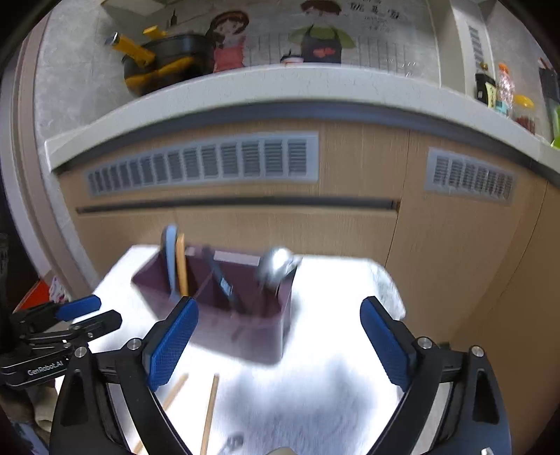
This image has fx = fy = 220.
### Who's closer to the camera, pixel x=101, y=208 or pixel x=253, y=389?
Pixel x=253, y=389.

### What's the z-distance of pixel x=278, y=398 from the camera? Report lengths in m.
0.194 metres.

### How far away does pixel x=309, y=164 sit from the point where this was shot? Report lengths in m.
0.329 metres.

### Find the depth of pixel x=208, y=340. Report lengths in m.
0.227 metres.

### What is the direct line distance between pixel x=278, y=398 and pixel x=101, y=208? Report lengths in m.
0.613 metres.

